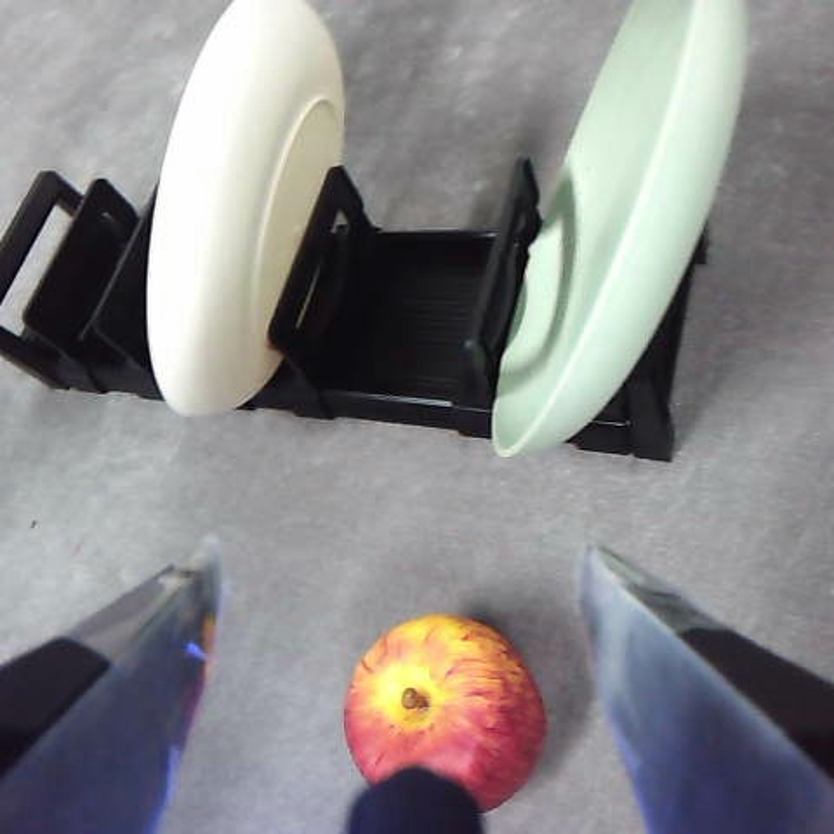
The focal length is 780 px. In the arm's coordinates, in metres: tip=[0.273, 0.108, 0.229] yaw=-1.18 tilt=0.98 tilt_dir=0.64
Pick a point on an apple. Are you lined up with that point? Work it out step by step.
Apple: pixel (442, 709)
Going straight down, the gripper lands at: (586, 763)
Offset right in the image ≈ -0.038 m
Offset up in the image ≈ 0.009 m
Image right, in the arm's axes = (cos(yaw), sin(yaw)) = (cos(-1.18), sin(-1.18)) = (0.381, -0.925)
Image up, in the arm's axes = (-sin(yaw), cos(yaw)) = (0.925, 0.381)
Move = offset right * image right + offset up * image up = -0.038 * (0.381, -0.925) + 0.009 * (0.925, 0.381) = (-0.006, 0.039) m
New position = tip + move = (0.273, 0.108) + (-0.006, 0.039) = (0.267, 0.147) m
Length of the move = sqrt((-0.006)^2 + 0.039^2) = 0.039 m
Lined up (within 0.02 m)? 0.039 >= 0.02, so no
